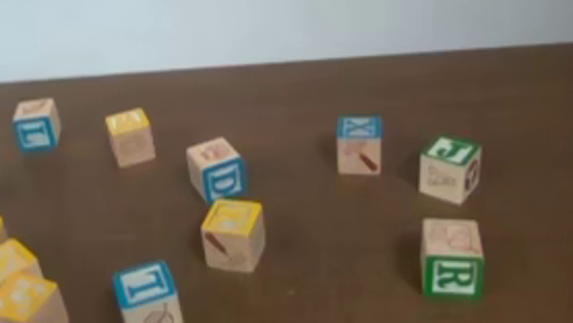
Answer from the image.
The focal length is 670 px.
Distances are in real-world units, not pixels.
The straight-line distance between pixel <253, 259> and pixel <516, 77> is 32 cm.
For pixel <344, 141> versus pixel <7, 110>, the deeper object is pixel <7, 110>.
From the lens, pixel <516, 77> is about 60 cm away.
The depth of pixel <69, 106> is 61 cm.
Ranking pixel <373, 259> and pixel <40, 7> by depth, the farther comes out as pixel <40, 7>.
Measured in 3D, the distance from pixel <40, 7> to pixel <373, 259> is 40 cm.
The range from the camera to pixel <253, 259> is 41 cm.
